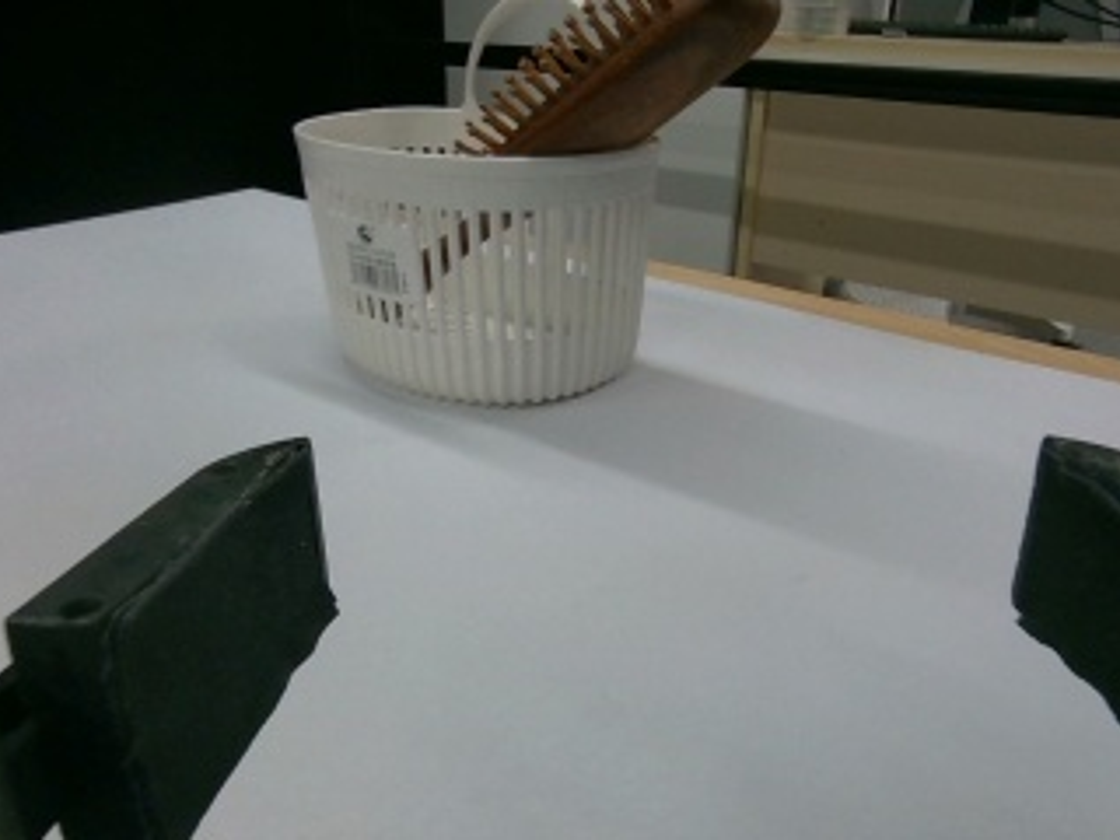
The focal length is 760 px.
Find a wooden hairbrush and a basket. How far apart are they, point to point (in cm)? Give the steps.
Wooden hairbrush: at (635, 57), depth: about 23.7 cm
Basket: at (484, 250), depth: about 27.9 cm
Gap in the image plane: about 7.4 cm
Depth gap = 27.9 - 23.7 = 4.2 cm
Total distance = sqrt(gap in the image plane^2 + depth gap^2) = sqrt(7.4^2 + 4.2^2) = 8.5 cm
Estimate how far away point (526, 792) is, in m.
0.16
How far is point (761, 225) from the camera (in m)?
1.50
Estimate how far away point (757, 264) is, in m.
1.54
